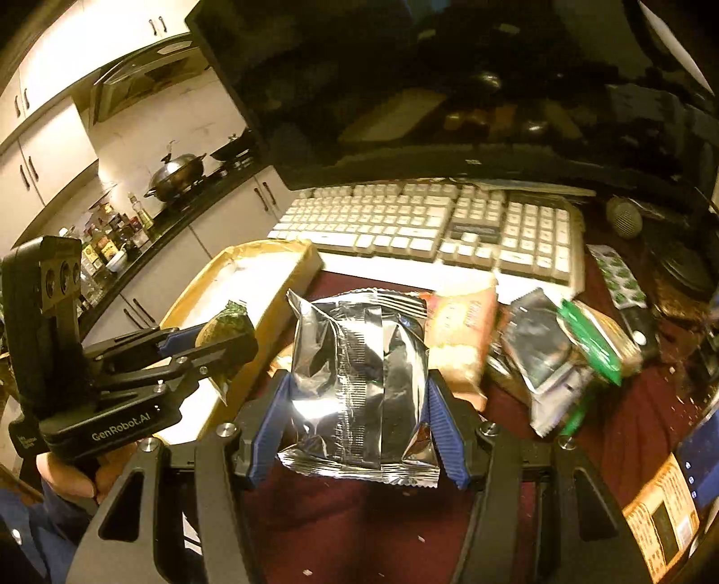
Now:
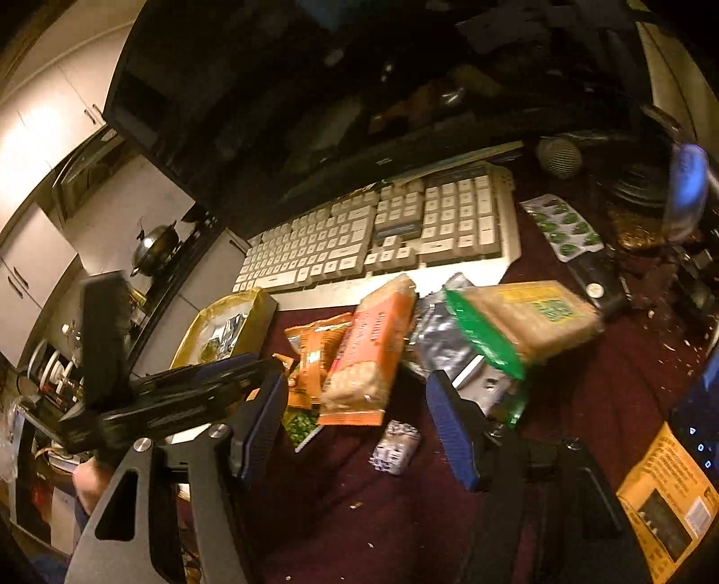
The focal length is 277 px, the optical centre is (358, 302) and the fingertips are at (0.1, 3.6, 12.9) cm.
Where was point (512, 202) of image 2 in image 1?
[582, 242]
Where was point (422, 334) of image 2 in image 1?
[516, 332]
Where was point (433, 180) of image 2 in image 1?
[514, 196]
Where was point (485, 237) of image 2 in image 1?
[561, 264]
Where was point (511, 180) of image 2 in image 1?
[582, 222]
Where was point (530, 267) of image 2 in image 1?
[592, 303]
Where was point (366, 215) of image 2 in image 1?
[445, 205]
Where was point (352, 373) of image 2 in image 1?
[444, 352]
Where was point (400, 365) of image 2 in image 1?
[485, 356]
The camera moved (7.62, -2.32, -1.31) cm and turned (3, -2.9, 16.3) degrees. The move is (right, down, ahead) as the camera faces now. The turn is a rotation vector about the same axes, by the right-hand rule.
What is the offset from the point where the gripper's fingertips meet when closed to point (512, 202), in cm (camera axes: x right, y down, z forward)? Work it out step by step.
Same point in image 1: (582, 242)
Lens distortion: too large to triangulate
Depth by eye ≈ 22.9 cm
Right of the camera ≈ 15.2 cm
Down from the camera ≈ -9.8 cm
From the fingertips = (right, down, depth) - fingertips = (15.2, -9.8, 22.9) - (0.1, 3.6, 12.9) = (15.1, -13.4, 10.0) cm
Is that point where the fingertips would close? no
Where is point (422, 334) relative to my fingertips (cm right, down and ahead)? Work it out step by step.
Same point in image 1: (516, 332)
Lens distortion: too large to triangulate
Depth by eye ≈ 17.2 cm
Right of the camera = (x - centre x) · depth / focal length = (422 - 358) · 17.2 / 277 = 4.0 cm
Down from the camera = (y - centre y) · depth / focal length = (334 - 302) · 17.2 / 277 = 2.0 cm
From the fingertips = (right, down, depth) - fingertips = (4.0, 2.0, 17.2) - (0.1, 3.6, 12.9) = (3.9, -1.6, 4.3) cm
Is that point where the fingertips would close? no
